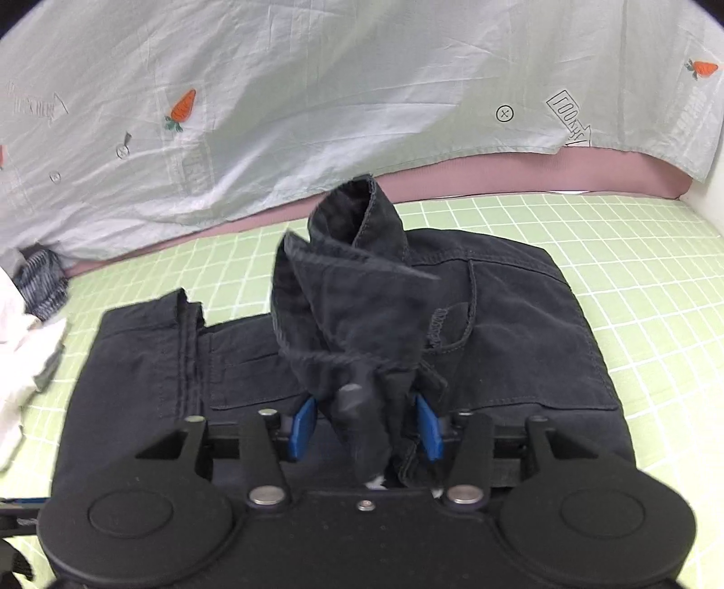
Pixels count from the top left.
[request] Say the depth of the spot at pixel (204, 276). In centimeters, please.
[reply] 41 cm
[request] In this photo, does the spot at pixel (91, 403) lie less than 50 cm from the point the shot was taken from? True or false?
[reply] true
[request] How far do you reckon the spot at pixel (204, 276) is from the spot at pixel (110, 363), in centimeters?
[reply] 18 cm
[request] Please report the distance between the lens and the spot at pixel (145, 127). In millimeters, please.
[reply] 356 mm
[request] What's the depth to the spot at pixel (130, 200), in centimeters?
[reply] 45 cm
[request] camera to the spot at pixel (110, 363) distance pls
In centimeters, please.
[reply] 26 cm
